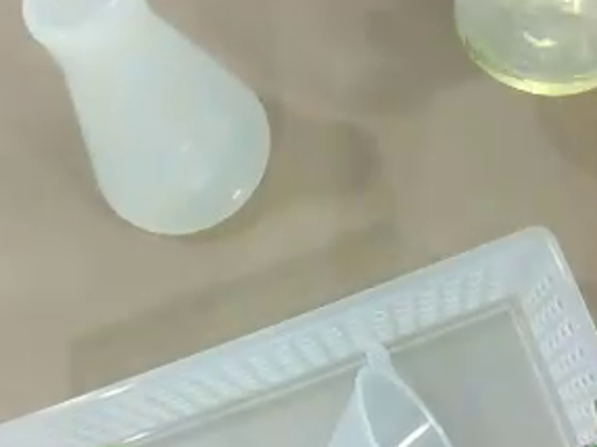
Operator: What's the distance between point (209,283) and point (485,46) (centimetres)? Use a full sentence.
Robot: From point (209,283) to point (485,46) it is 19.9 centimetres.
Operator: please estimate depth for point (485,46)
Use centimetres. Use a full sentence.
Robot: Point (485,46) is at a depth of 39.6 centimetres.
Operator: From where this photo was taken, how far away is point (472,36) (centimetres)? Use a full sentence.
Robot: Relative to the camera, point (472,36) sits at a depth of 40.3 centimetres.
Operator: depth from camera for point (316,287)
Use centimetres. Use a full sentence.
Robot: The range from the camera to point (316,287) is 40.7 centimetres.
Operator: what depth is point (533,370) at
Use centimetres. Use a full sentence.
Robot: The camera is separated from point (533,370) by 37.4 centimetres.
